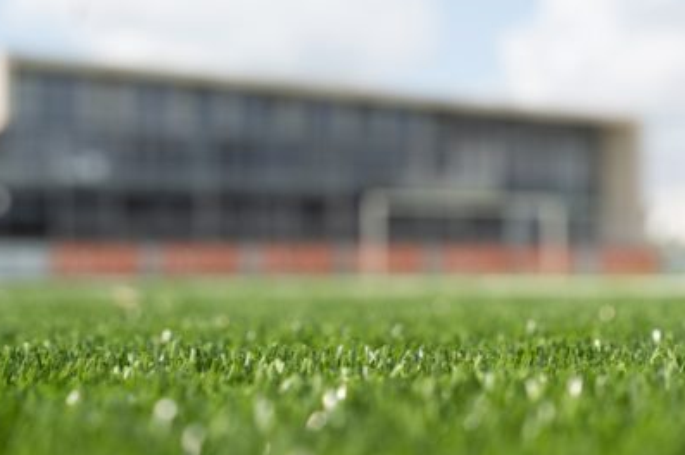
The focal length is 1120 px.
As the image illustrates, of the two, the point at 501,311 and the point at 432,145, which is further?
the point at 432,145

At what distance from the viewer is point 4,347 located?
6.63 meters

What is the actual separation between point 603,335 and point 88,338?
10.8 feet

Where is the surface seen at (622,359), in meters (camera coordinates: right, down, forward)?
(1.35, 0.64, 5.32)

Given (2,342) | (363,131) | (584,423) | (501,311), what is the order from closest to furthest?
(584,423) < (2,342) < (501,311) < (363,131)

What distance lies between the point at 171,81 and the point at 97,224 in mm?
8860

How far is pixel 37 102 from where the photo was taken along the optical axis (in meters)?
59.4

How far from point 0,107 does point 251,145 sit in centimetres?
1344

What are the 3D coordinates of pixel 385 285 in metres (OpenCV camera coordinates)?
(1.35, 1.79, 34.74)

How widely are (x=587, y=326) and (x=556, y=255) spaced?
163 feet

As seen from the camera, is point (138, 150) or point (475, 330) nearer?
point (475, 330)

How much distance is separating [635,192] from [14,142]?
38.9m

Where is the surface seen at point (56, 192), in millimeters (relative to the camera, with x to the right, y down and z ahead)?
(-14711, -1799, 59837)

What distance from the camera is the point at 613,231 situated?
243ft

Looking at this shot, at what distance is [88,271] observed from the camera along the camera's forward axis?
5115 centimetres

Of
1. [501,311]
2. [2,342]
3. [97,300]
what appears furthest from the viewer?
[97,300]

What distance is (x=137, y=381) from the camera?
4.50 m

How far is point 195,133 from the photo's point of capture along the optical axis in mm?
63221

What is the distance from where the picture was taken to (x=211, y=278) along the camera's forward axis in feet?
164

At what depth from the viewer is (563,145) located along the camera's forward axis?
7308cm

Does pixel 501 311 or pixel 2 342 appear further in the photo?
pixel 501 311

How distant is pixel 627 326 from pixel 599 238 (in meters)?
67.6

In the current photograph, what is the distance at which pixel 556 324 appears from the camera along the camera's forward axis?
871 cm
